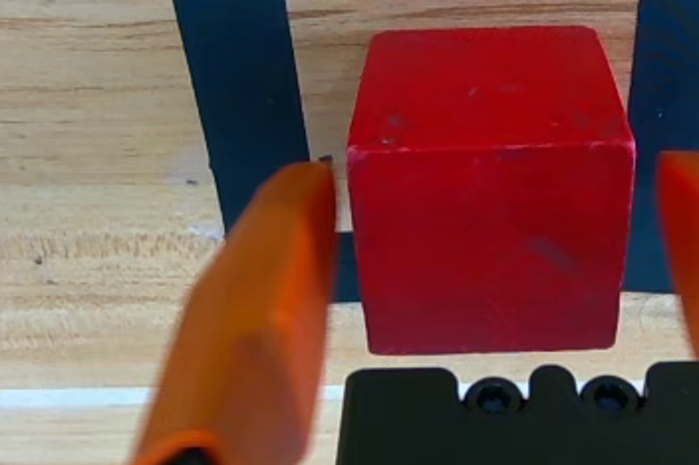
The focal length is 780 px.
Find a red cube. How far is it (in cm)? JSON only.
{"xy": [489, 142], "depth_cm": 10.6}
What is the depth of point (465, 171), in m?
0.107
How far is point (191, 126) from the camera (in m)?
0.151
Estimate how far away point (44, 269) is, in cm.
17.0
